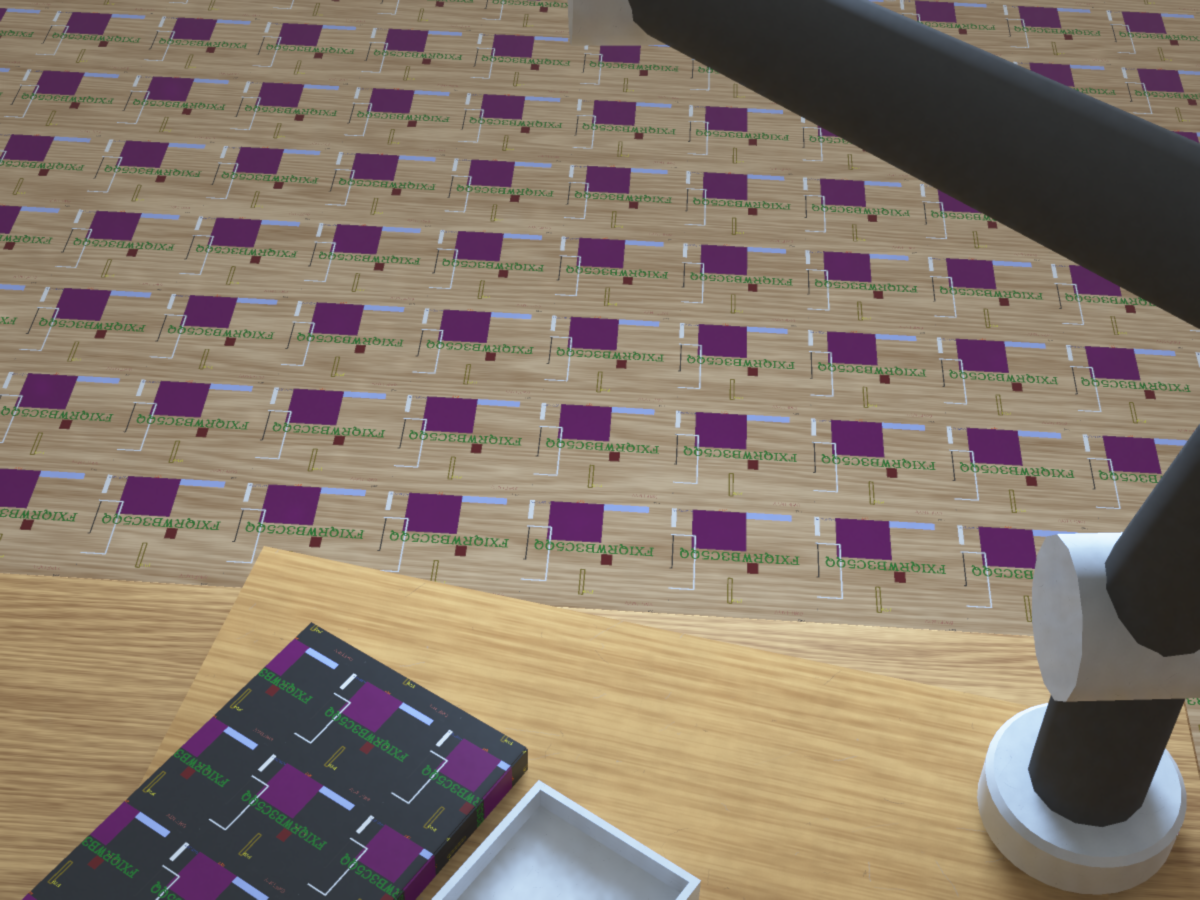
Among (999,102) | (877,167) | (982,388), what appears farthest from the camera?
(877,167)

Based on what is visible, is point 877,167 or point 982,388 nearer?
point 982,388

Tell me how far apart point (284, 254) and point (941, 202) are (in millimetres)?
1037

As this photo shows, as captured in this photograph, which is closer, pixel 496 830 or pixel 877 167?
pixel 496 830

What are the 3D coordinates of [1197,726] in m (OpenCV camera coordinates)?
(0.714, 0.330, 2.177)

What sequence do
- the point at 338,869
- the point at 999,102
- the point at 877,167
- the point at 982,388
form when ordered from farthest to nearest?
the point at 877,167
the point at 982,388
the point at 338,869
the point at 999,102

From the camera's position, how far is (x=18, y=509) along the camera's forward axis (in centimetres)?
238.2

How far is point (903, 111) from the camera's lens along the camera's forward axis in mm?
835

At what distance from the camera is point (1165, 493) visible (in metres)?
0.807

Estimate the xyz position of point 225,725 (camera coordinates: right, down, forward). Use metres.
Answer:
(-0.216, 0.159, 1.053)

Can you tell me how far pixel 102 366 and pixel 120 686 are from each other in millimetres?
1562

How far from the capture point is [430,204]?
9.409 feet

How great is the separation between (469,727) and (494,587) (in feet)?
4.104

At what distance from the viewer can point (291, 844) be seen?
998 millimetres

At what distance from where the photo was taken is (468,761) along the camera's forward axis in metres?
1.040

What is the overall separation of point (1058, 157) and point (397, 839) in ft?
1.681

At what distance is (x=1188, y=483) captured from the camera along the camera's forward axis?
0.778 m

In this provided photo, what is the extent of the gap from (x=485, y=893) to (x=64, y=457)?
161.1 centimetres

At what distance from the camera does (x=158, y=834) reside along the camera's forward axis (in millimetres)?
1000

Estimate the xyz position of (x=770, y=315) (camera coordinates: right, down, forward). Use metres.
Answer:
(0.252, -0.199, 2.696)

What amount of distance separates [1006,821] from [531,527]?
1.412 m

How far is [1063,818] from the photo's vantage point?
1005 mm

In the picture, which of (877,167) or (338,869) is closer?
(338,869)
